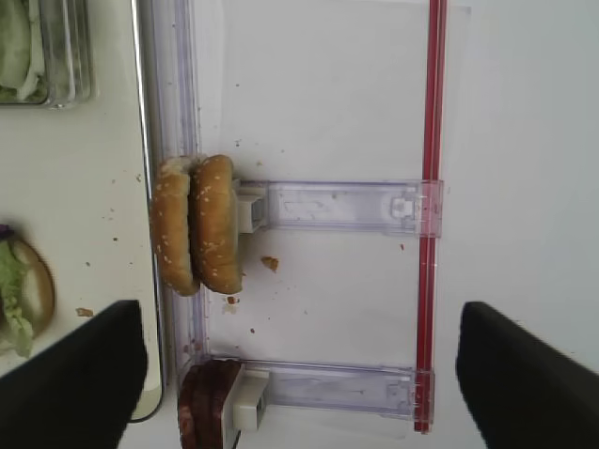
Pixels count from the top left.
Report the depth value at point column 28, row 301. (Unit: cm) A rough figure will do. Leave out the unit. 34
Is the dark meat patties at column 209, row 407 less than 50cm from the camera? Yes
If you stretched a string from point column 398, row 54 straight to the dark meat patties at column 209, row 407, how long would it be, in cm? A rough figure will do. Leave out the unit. 25
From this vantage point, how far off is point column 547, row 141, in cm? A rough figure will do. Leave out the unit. 29
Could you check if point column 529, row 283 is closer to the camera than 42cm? Yes
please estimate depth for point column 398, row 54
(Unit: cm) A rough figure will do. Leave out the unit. 29
